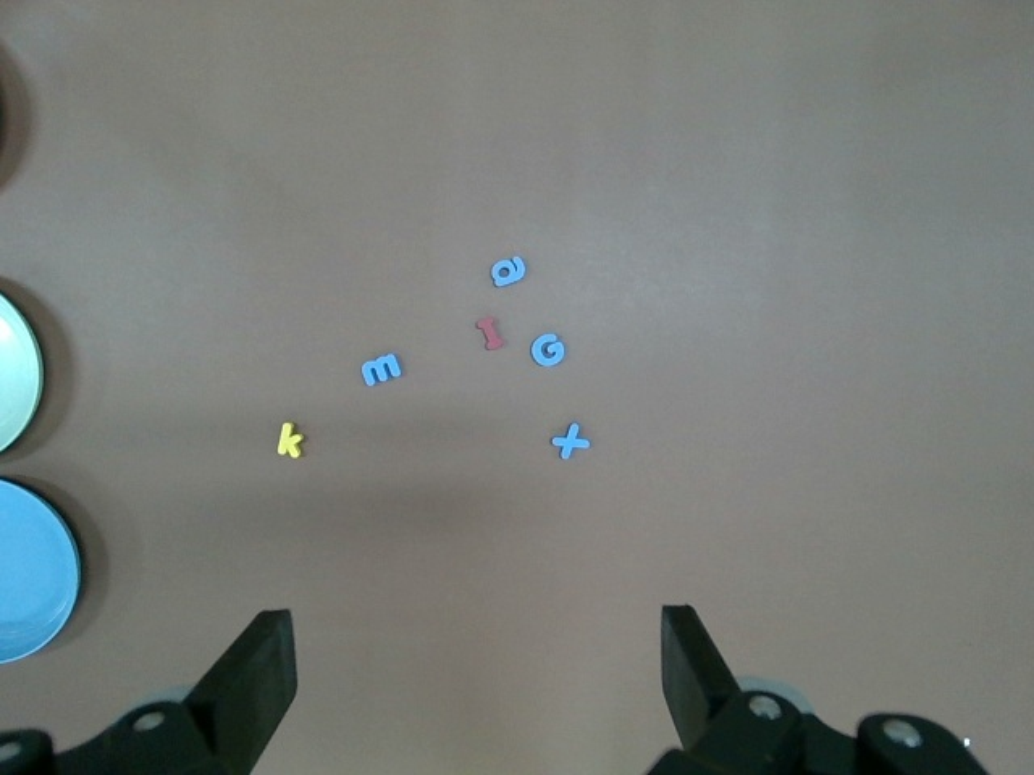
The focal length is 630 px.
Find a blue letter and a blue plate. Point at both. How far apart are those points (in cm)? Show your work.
Blue letter: at (382, 370), depth ≈ 63.0 cm
Blue plate: at (37, 544), depth ≈ 64.9 cm
Gap across the image ≈ 40.9 cm
Depth gap = 64.9 − 63.0 = 1.9 cm
Distance = √(gap across the image² + depth gap²) = √(40.9² + 1.9²) = 40.9 cm
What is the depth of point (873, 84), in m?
0.598
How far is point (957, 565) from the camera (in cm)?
64.4
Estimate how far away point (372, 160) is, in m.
0.613
